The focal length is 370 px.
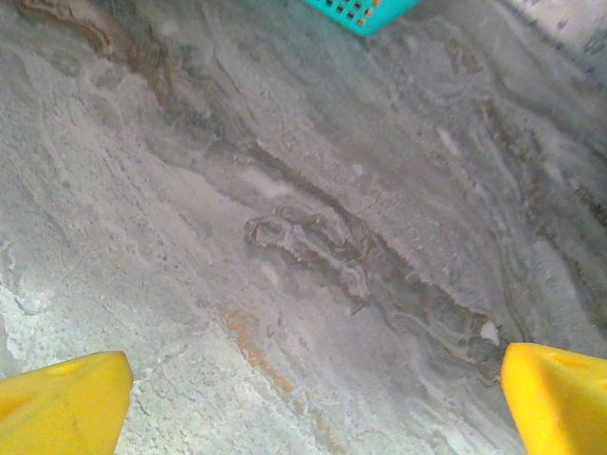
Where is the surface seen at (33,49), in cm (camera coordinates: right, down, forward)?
(-17.0, -11.0, 22.7)

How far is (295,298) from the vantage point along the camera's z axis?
0.829ft

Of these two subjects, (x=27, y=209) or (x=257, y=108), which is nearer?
(x=27, y=209)

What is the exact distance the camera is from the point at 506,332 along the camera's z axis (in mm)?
322

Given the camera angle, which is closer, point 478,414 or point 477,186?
point 478,414

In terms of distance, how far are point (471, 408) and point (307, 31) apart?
0.338 m

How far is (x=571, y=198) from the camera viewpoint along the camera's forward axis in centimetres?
41.5

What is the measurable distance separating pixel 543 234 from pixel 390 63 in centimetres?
23.4

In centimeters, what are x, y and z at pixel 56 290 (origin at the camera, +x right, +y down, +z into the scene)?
(-13.6, 3.4, 19.9)

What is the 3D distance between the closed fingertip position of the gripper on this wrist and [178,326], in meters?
0.150

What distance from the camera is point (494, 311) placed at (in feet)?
1.057

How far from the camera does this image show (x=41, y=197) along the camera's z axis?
208mm

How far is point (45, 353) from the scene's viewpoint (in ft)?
0.623

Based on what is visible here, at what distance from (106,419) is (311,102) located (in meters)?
0.268

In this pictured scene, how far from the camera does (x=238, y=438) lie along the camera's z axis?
0.215 metres

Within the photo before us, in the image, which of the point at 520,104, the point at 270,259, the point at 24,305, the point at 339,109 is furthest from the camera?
the point at 520,104

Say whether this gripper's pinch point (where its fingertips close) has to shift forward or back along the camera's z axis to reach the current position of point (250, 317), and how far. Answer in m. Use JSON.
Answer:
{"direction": "forward", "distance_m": 0.144}

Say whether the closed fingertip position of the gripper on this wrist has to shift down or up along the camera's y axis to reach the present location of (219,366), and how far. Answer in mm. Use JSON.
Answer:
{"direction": "down", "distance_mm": 48}

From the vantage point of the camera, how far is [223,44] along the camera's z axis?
0.284 meters

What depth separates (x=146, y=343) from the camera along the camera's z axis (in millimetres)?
210

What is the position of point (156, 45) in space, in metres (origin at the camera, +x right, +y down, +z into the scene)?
(-0.107, -0.130, 0.261)

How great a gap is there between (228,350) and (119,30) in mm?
227

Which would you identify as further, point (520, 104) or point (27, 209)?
point (520, 104)

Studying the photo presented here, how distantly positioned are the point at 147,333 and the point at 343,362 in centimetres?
12.8

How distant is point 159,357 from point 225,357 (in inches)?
1.47

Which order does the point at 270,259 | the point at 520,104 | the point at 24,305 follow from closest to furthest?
1. the point at 24,305
2. the point at 270,259
3. the point at 520,104

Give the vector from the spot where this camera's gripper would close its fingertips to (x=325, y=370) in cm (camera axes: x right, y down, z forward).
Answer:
(1.0, 6.0, 15.4)
